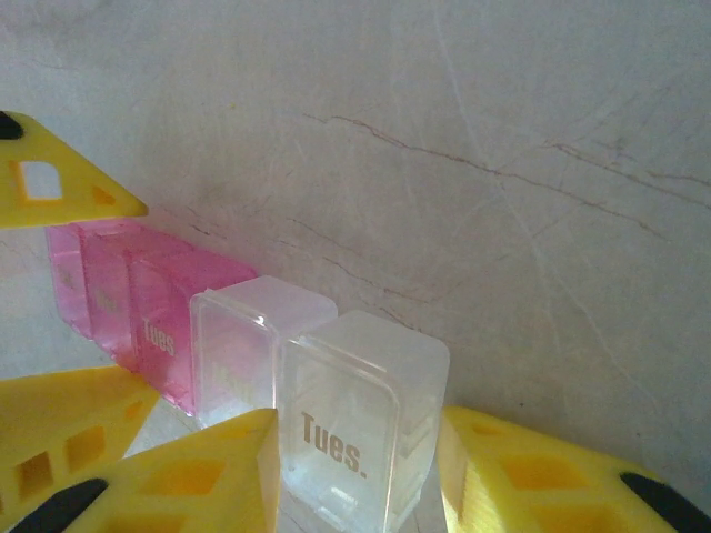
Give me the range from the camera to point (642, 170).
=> Around 64 millimeters
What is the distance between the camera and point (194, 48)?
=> Around 118 millimeters
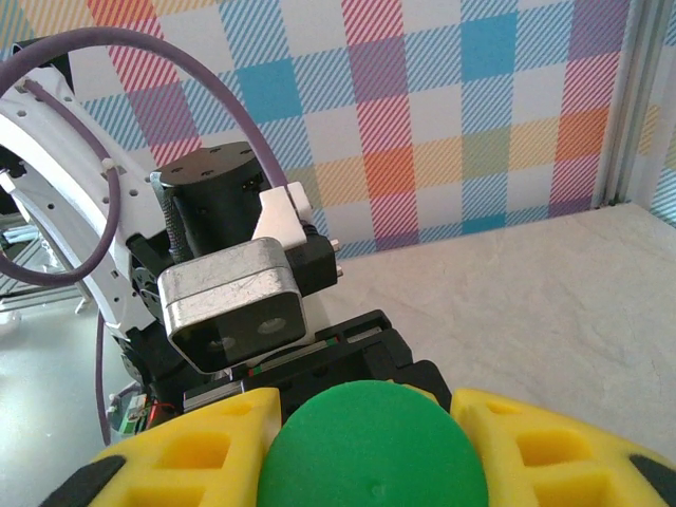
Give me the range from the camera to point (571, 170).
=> Around 775 millimeters
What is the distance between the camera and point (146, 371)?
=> Around 473 millimeters
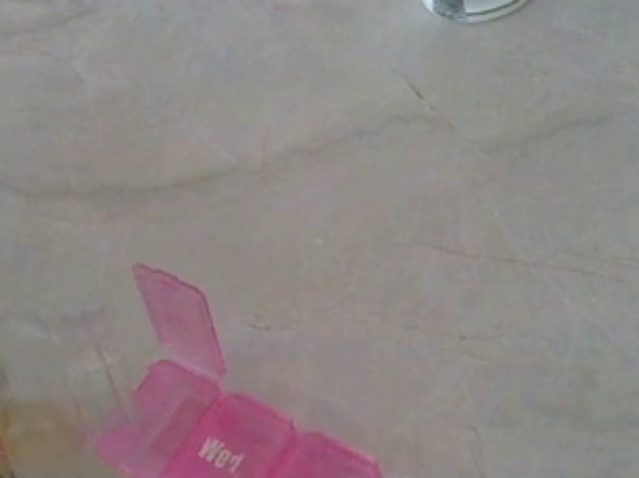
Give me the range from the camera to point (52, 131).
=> Around 375 millimeters
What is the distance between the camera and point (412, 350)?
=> Around 264 millimeters
